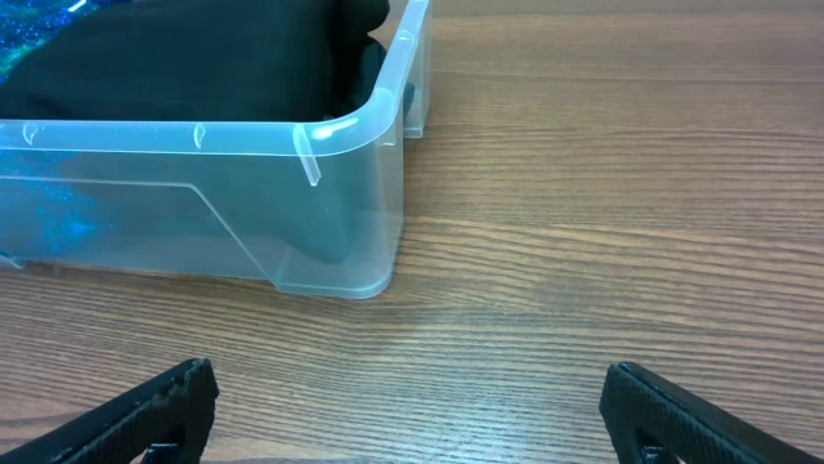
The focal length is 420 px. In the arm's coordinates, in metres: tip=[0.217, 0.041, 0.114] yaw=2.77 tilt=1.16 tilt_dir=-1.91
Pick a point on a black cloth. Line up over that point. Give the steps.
Black cloth: pixel (159, 59)
Where the gripper would land: below the image
Gap right in the image ~ -0.124 m
Gap up in the image ~ 0.160 m
Image right, in the arm's axes = (cos(yaw), sin(yaw)) = (cos(2.77), sin(2.77)) = (-0.932, 0.363)
Image up, in the arm's axes = (-sin(yaw), cos(yaw)) = (-0.363, -0.932)
Move = gap right * image right + gap up * image up = -0.124 * (-0.932, 0.363) + 0.160 * (-0.363, -0.932) = (0.057, -0.194) m
Goal = tip + move = (0.217, 0.041) + (0.057, -0.194) = (0.274, -0.153) m
Length of the move = sqrt(0.057**2 + (-0.194)**2) = 0.202 m
Lined up before the move (within 0.02 m)? 0.202 >= 0.02, so no
